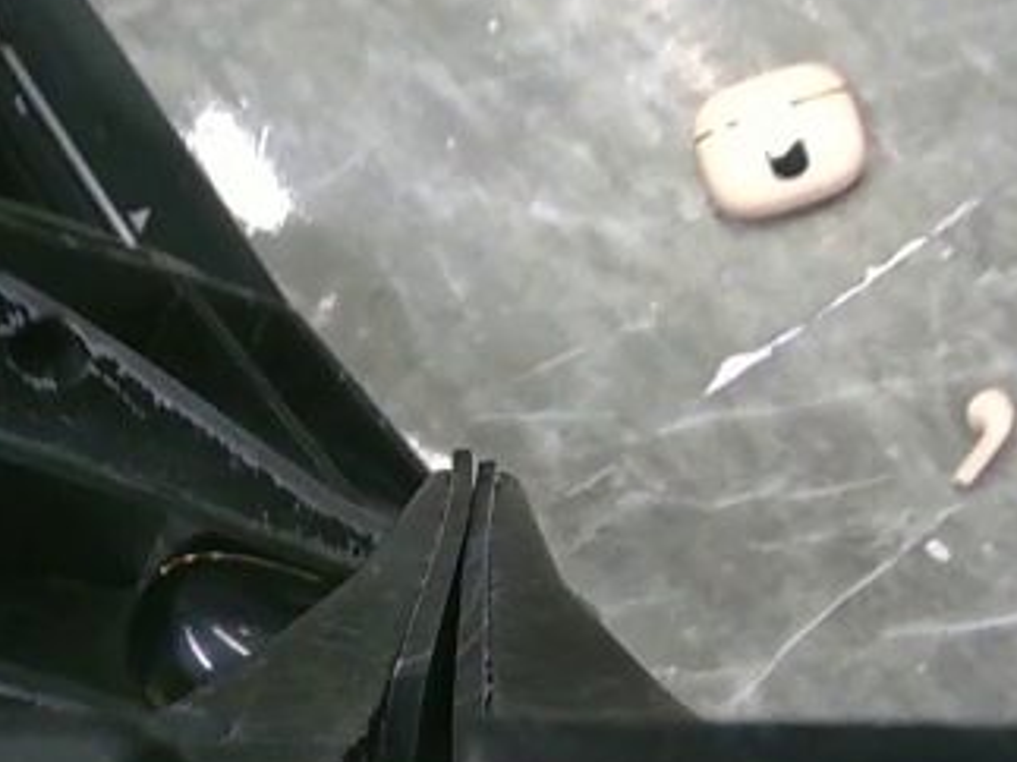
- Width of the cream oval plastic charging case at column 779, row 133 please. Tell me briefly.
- Something like 5.2 cm.
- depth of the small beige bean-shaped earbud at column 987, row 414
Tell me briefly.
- 38.8 cm or so.
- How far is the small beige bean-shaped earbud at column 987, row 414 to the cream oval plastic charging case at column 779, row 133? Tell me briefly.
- Roughly 11.0 cm.
